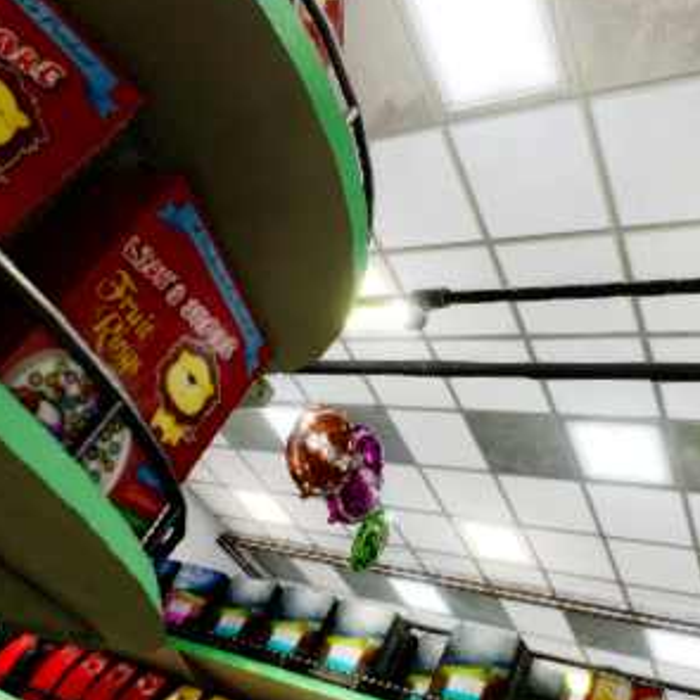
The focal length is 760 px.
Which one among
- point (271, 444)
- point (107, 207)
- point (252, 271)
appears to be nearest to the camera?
point (107, 207)

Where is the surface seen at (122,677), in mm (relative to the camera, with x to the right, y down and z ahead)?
(-1268, 1852, 4193)

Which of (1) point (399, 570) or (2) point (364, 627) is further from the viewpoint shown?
(1) point (399, 570)

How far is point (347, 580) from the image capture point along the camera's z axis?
11021mm

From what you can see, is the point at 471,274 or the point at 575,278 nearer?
the point at 575,278

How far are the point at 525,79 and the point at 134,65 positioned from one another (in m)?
3.59

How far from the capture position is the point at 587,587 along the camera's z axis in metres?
8.01

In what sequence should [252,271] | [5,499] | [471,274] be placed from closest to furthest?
1. [5,499]
2. [252,271]
3. [471,274]

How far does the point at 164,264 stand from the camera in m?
1.00

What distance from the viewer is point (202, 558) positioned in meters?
11.3

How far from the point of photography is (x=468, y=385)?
21.1 feet

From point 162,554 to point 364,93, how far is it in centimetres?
418

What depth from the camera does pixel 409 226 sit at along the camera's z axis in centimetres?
547

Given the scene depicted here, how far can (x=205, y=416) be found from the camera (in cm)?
110

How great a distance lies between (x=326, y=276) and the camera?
1.24m

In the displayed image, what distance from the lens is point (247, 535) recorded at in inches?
451

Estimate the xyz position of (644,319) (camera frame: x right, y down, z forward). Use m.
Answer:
(2.00, -0.19, 5.06)

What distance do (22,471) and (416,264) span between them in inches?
202

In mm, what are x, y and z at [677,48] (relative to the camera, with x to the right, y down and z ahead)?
(1626, -1465, 3802)

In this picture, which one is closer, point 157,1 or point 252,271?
point 157,1

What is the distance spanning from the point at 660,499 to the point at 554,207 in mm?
3044

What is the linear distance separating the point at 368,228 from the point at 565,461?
572 centimetres

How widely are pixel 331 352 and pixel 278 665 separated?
3661mm
